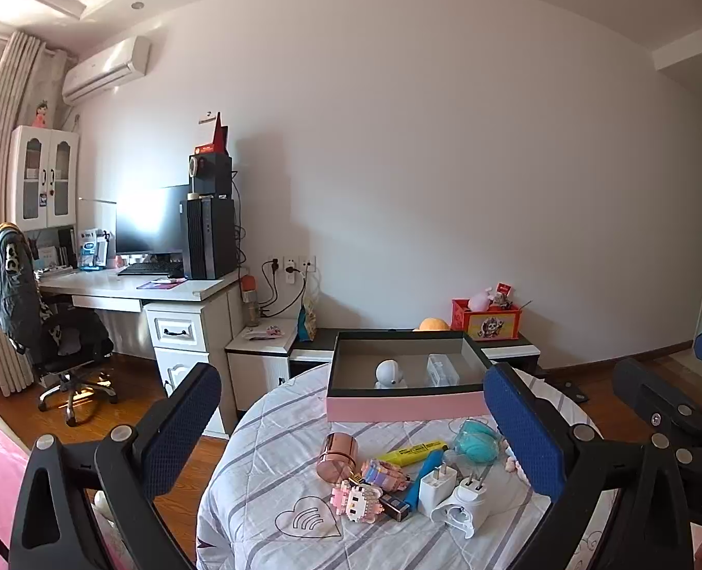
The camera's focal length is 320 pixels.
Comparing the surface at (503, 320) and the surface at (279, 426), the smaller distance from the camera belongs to the surface at (279, 426).
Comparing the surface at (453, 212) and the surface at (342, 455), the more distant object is the surface at (453, 212).
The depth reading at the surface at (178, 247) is 1.48 meters.
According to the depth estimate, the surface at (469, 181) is 1.53 meters from the camera.
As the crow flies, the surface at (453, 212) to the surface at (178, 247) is 1.45 meters.
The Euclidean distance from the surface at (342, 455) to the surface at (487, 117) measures 1.76 meters.
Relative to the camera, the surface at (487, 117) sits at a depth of 1.45 meters.
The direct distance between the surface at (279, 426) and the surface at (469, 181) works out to 1.52 meters.
